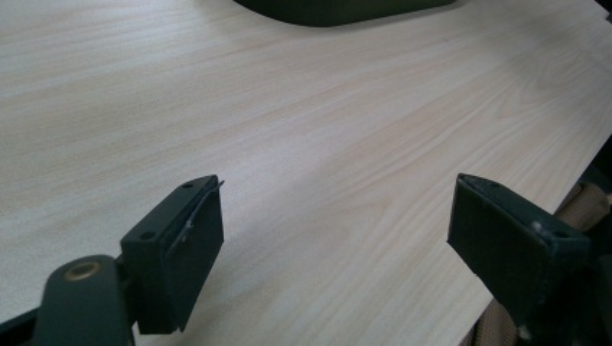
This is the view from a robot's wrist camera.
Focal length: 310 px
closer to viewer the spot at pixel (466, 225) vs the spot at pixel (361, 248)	the spot at pixel (466, 225)
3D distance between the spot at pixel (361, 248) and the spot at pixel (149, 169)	0.103 m
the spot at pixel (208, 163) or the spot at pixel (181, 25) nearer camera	the spot at pixel (208, 163)
